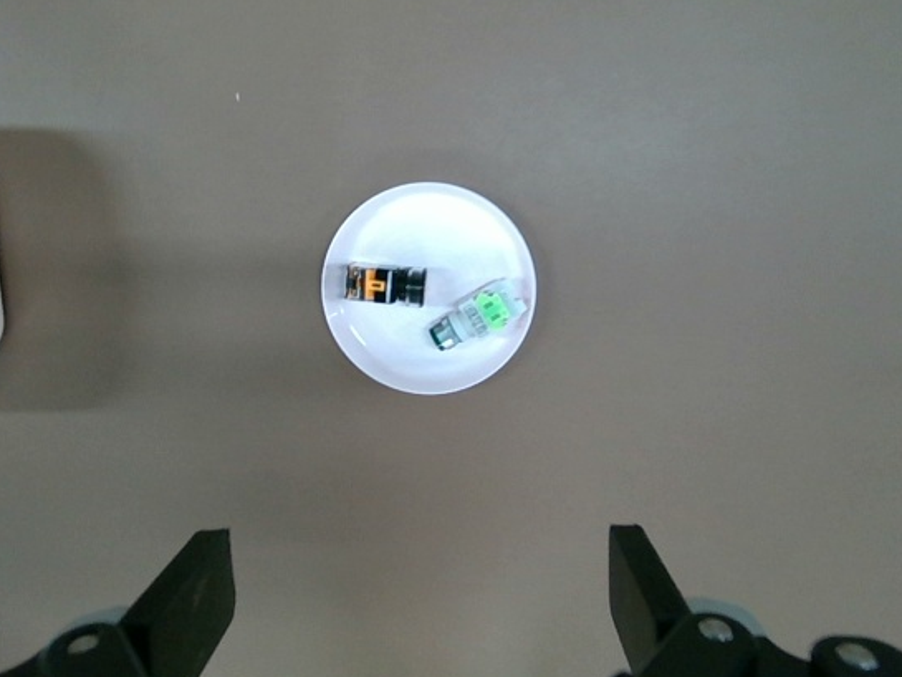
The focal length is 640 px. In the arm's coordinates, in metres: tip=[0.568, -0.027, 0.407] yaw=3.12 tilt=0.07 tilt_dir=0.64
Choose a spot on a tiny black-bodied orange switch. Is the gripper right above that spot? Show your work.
Tiny black-bodied orange switch: pixel (384, 283)
Spot straight below the gripper: (469, 304)
Error right in the picture: about -0.070 m
Error up in the picture: about 0.019 m
Picture right, in the arm's axes = (cos(yaw), sin(yaw)) = (cos(3.12), sin(3.12)) = (-1.000, 0.022)
Picture up, in the arm's axes = (-sin(yaw), cos(yaw)) = (-0.022, -1.000)
Move = error right * picture right + error up * picture up = -0.070 * (-1.000, 0.022) + 0.019 * (-0.022, -1.000) = (0.070, -0.021) m
Goal = tip + move = (0.568, -0.027) + (0.070, -0.021) = (0.638, -0.048) m
Distance to move = sqrt(0.070^2 + (-0.021)^2) = 0.073 m
Lined up (within 0.02 m)? 0.073 >= 0.02, so no
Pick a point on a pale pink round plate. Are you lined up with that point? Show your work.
Pale pink round plate: pixel (508, 237)
Spot straight below the gripper: (469, 304)
Error right in the picture: about 0.034 m
Error up in the picture: about 0.055 m
Picture right, in the arm's axes = (cos(yaw), sin(yaw)) = (cos(3.12), sin(3.12)) = (-1.000, 0.022)
Picture up, in the arm's axes = (-sin(yaw), cos(yaw)) = (-0.022, -1.000)
Move = error right * picture right + error up * picture up = 0.034 * (-1.000, 0.022) + 0.055 * (-0.022, -1.000) = (-0.035, -0.054) m
Goal = tip + move = (0.568, -0.027) + (-0.035, -0.054) = (0.533, -0.081) m
Distance to move = sqrt((-0.035)^2 + (-0.054)^2) = 0.064 m
Lined up (within 0.02 m)? 0.064 >= 0.02, so no
